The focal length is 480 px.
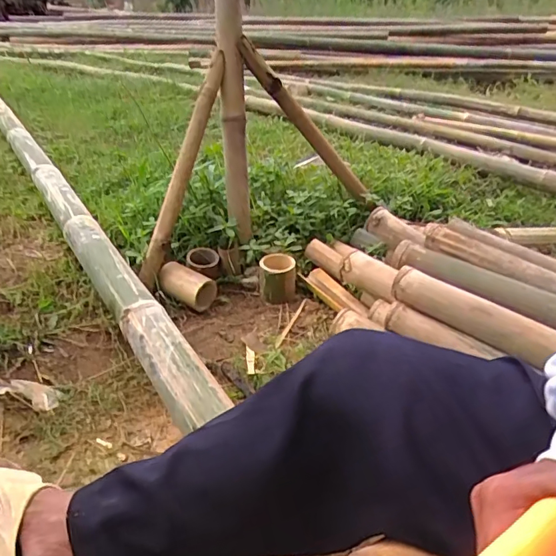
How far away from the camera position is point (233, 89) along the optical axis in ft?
3.42

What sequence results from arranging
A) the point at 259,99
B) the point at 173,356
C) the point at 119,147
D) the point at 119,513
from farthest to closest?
the point at 259,99 → the point at 119,147 → the point at 173,356 → the point at 119,513

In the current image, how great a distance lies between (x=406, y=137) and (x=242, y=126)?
102.4 centimetres

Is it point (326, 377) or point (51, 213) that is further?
point (51, 213)

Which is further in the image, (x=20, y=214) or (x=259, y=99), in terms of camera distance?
(x=259, y=99)

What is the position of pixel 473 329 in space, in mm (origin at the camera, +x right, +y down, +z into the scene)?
(331, 88, 819)

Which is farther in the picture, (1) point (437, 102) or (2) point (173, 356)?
(1) point (437, 102)

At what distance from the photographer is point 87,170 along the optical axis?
1511 millimetres

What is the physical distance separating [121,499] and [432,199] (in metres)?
1.20

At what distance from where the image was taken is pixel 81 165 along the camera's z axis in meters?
1.56

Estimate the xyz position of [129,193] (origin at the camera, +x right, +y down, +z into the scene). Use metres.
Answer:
(-0.408, -0.234, 1.327)

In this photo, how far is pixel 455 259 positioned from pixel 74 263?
0.83 metres

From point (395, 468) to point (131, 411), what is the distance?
0.51 meters

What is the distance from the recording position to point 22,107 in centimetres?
211.6

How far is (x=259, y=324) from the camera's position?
104.4 cm

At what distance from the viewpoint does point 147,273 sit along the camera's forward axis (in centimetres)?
104.6

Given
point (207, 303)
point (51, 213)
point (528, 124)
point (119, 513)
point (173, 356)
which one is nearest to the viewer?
point (119, 513)

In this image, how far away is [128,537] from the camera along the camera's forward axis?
19.50 inches

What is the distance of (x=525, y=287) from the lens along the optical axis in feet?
2.86

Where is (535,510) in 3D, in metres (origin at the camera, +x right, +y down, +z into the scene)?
(0.147, 0.133, 0.276)

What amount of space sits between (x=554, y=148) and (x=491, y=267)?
1146mm

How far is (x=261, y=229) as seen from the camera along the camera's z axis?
1.22 metres

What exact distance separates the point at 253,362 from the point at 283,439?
1.463ft
